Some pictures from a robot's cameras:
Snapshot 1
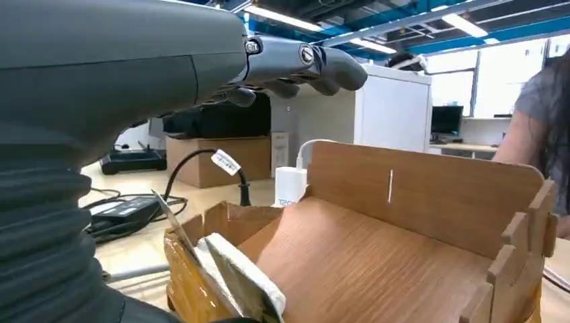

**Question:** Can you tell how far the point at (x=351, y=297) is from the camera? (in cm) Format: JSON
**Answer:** {"value_cm": 18.1}

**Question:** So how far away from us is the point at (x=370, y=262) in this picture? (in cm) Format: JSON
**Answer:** {"value_cm": 20.4}

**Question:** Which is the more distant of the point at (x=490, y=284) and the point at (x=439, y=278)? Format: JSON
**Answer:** {"value": "point at (x=439, y=278)"}

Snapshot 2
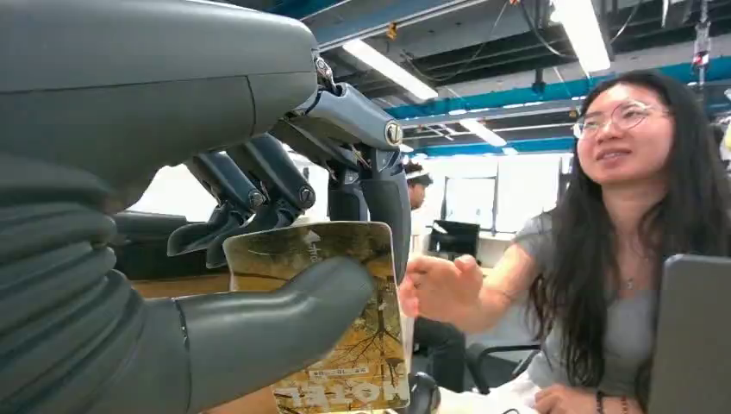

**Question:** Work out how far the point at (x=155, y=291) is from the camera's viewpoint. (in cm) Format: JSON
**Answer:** {"value_cm": 68.0}

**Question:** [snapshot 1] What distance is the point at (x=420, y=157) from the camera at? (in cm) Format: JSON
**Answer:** {"value_cm": 21.3}

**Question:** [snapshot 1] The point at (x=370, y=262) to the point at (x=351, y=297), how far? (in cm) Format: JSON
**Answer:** {"value_cm": 3.3}

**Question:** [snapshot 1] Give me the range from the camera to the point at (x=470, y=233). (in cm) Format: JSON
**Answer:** {"value_cm": 19.0}

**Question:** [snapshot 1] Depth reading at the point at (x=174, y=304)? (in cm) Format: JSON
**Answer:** {"value_cm": 23.1}

